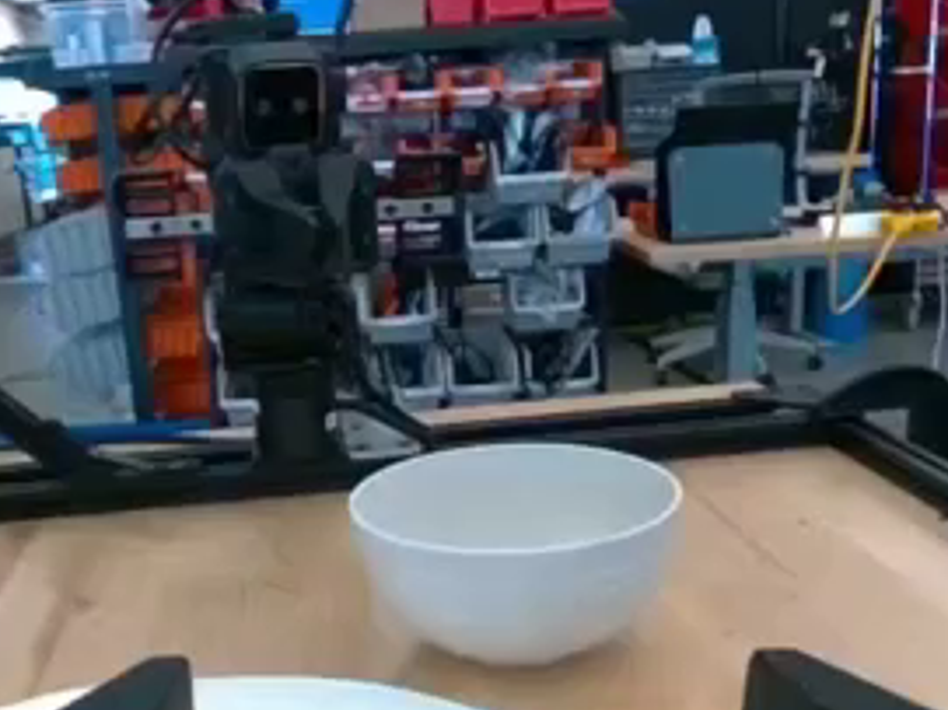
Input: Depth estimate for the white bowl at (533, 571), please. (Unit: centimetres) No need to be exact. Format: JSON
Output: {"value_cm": 45}
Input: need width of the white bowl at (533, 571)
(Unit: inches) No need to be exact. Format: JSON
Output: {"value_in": 5}
